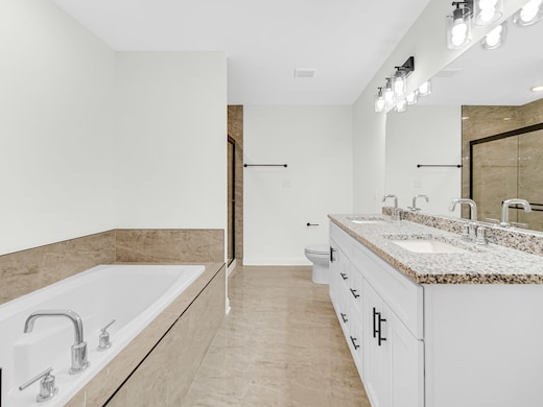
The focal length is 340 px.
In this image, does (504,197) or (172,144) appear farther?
(172,144)

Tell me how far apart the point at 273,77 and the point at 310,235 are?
2.17 meters

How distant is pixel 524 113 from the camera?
1.34m

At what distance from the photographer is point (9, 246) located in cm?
197

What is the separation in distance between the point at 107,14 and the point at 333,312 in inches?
113

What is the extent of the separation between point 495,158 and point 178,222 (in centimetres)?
238

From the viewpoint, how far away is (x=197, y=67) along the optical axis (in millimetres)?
2910

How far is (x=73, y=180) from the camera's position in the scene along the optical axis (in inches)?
97.8

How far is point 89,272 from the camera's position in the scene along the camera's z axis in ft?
8.43

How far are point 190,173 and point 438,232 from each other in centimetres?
199

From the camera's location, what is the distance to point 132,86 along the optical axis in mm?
2953

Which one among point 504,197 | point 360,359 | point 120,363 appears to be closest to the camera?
point 120,363

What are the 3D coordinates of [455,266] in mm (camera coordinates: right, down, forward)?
(591, 202, 1057)

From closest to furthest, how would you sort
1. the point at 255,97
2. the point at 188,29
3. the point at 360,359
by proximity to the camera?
the point at 360,359, the point at 188,29, the point at 255,97

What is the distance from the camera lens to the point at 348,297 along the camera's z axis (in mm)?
2211

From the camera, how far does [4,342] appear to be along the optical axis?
172cm

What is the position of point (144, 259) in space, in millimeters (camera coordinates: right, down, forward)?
(-1073, 475, 2974)

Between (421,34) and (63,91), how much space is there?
245 centimetres

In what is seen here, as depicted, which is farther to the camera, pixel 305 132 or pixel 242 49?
pixel 305 132

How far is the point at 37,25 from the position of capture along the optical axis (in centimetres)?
213

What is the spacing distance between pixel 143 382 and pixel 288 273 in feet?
10.1

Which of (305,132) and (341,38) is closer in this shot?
(341,38)

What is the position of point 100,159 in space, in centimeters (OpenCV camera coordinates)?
(-135, -36, 280)
